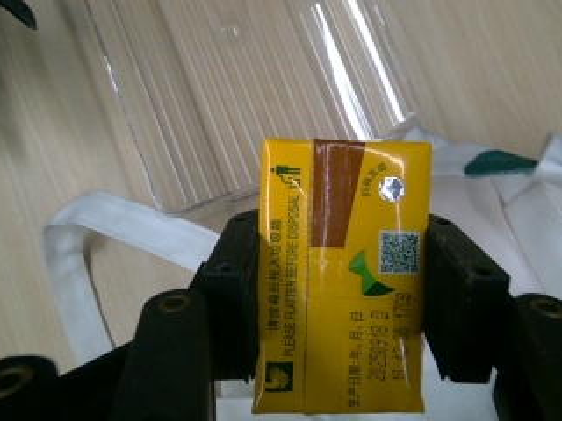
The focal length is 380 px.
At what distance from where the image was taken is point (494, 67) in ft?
0.95

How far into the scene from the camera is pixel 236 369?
74 mm

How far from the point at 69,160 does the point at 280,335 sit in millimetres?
256

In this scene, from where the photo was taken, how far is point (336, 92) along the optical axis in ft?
0.93

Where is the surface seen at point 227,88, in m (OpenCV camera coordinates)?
(-0.039, -0.090, 0.283)

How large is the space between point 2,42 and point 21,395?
0.32 metres

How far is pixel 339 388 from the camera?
80mm

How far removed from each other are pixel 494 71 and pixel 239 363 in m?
0.31

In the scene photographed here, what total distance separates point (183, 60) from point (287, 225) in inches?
9.56

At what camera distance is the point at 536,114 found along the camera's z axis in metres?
0.29

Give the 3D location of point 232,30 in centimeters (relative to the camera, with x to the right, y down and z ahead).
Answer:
(-3.6, -13.5, 28.6)

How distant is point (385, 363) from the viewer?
0.263 feet

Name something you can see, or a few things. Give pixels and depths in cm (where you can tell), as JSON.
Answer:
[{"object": "yellow drink carton", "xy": [338, 271], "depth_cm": 8.2}, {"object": "clear plastic tray", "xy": [244, 86]}]

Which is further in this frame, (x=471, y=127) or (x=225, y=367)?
(x=471, y=127)

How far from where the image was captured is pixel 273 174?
0.268 feet

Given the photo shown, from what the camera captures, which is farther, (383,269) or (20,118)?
(20,118)

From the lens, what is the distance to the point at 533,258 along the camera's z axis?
0.789 feet
